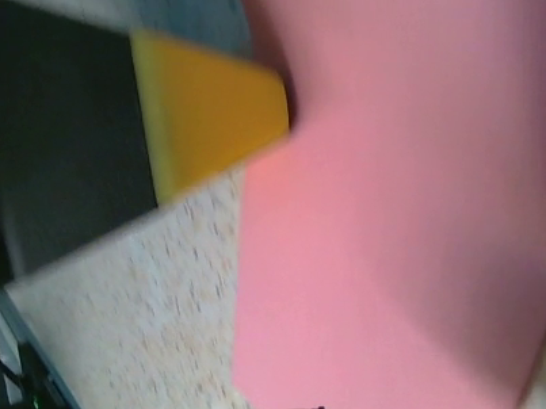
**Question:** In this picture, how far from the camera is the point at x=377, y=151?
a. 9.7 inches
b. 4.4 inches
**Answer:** b

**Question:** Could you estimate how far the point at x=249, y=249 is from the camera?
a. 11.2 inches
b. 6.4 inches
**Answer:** b

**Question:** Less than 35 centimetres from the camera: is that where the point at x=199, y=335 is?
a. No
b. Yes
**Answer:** b

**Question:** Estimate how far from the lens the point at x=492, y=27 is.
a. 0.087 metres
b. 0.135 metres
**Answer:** a

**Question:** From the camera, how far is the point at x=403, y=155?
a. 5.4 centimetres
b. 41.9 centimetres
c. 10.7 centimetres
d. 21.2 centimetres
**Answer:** c

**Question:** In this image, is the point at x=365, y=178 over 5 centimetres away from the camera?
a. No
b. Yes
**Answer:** b

